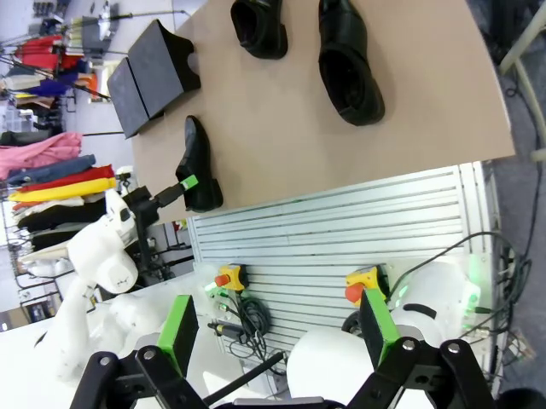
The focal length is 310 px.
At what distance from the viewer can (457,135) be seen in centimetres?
41.3

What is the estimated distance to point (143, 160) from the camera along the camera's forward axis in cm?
111.0

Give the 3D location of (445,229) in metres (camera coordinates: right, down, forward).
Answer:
(0.358, 0.040, 0.573)

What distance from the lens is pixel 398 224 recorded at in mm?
644

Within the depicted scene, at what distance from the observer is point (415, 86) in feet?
1.446

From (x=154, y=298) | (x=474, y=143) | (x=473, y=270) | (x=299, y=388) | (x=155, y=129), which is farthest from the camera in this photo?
(x=155, y=129)

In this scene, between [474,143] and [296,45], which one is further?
[296,45]

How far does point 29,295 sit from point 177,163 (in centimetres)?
379.4

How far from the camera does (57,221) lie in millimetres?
1673

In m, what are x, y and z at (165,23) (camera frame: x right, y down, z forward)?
(-0.993, -1.732, 2.388)

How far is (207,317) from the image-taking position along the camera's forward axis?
48.10 inches

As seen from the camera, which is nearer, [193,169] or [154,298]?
[193,169]

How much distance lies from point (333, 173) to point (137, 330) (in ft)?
2.347

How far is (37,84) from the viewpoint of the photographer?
303.2 cm

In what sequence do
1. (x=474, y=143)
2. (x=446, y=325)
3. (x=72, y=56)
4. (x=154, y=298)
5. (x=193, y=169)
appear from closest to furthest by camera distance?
(x=474, y=143) → (x=446, y=325) → (x=193, y=169) → (x=154, y=298) → (x=72, y=56)

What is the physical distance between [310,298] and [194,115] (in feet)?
2.041

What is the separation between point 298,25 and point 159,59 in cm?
42.5

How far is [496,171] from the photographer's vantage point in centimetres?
102.7

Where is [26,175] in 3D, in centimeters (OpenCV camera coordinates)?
(-159.1, -22.8, 154.3)

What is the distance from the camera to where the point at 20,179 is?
152.1 cm

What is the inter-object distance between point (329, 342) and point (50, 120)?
7.243 metres

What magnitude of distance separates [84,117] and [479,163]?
536.8 centimetres

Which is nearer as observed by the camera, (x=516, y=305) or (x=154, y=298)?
(x=154, y=298)
